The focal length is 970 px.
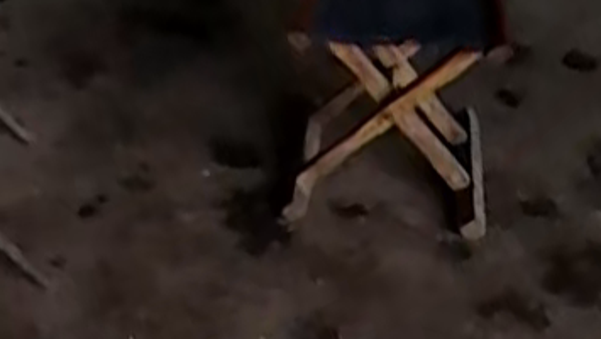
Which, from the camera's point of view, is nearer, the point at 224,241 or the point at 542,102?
the point at 224,241

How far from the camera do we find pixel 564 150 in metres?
1.54

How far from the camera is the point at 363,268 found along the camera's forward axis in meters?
1.21

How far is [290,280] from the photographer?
1.19 metres

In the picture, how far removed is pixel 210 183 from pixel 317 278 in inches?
10.17

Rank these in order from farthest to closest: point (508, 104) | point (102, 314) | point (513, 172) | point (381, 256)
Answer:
point (508, 104), point (513, 172), point (381, 256), point (102, 314)

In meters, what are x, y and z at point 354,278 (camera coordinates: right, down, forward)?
(0.067, 0.135, 1.193)

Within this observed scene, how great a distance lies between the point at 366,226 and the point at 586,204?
33.0 cm

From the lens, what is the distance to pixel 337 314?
114.2 cm

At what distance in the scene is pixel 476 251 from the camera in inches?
48.60

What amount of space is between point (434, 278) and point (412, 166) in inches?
7.02

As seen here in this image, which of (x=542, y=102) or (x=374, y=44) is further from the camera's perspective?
(x=542, y=102)

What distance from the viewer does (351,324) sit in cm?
112.0

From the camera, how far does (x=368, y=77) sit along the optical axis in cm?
128.6

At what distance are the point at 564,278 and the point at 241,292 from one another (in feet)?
1.26

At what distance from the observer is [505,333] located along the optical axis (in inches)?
43.72

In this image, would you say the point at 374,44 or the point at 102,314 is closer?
the point at 102,314

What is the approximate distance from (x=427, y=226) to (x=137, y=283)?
1.270 ft

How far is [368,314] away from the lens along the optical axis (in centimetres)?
112.9

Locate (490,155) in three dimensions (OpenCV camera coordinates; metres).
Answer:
(0.280, -0.021, 1.438)

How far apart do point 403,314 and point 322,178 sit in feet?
0.78

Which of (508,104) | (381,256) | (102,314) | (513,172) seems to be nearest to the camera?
(102,314)

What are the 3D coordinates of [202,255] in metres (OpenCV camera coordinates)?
(-0.118, 0.103, 1.161)
